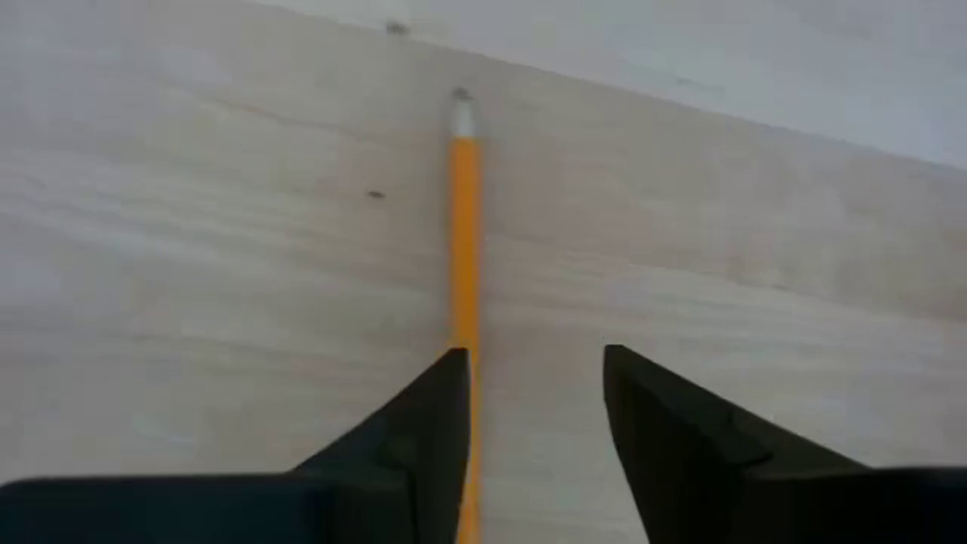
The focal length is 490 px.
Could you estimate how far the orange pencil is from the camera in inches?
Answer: 5.4 inches
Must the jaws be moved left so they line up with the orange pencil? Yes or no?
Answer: yes
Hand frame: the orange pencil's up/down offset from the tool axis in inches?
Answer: up 1.7 inches
